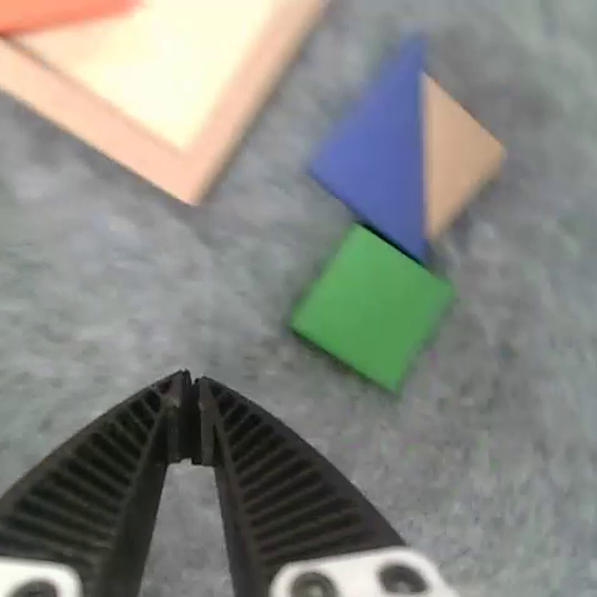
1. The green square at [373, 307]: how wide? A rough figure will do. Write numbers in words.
four centimetres
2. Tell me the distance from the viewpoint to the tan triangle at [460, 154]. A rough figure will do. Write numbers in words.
sixteen centimetres
